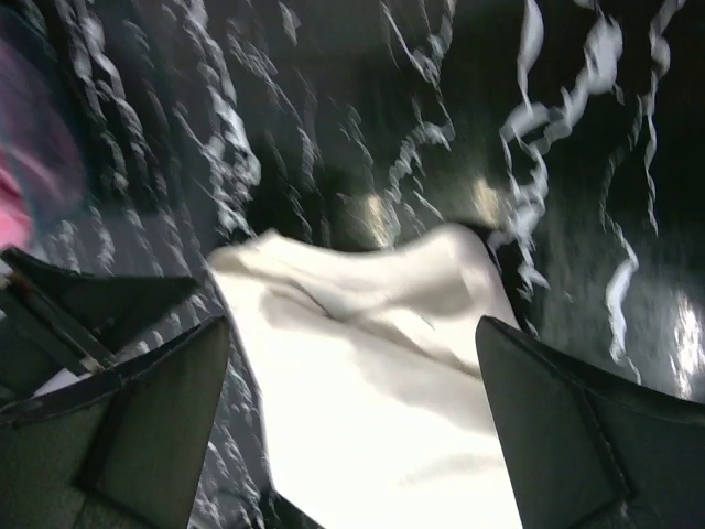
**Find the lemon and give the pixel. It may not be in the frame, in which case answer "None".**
None

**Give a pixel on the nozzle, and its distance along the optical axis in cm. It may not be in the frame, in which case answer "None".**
None

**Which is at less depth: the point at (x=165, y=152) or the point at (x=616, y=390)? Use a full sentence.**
Of the point at (x=165, y=152) and the point at (x=616, y=390), the lower depth value goes to the point at (x=616, y=390).

